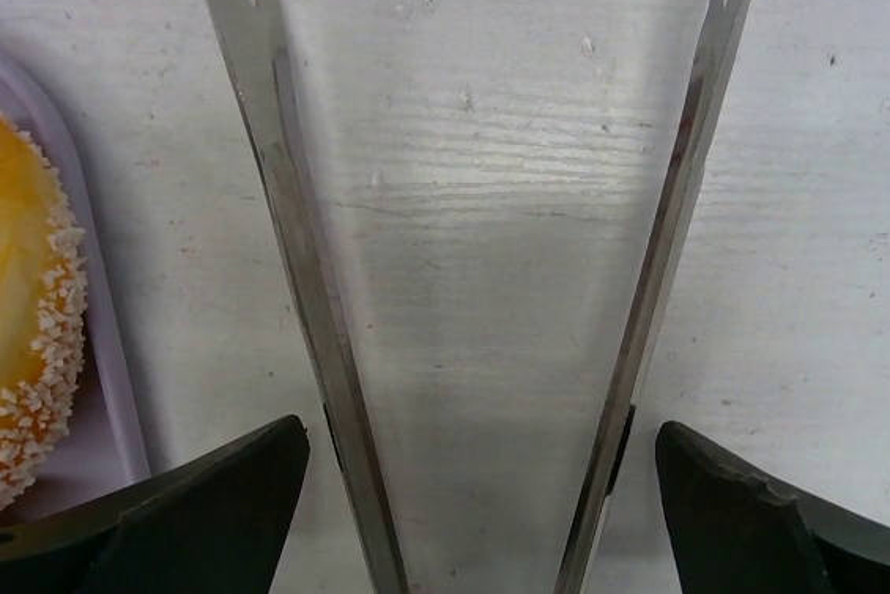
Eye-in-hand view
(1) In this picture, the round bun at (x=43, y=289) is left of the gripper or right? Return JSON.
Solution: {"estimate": "left"}
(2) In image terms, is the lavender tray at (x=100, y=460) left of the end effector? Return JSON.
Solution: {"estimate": true}
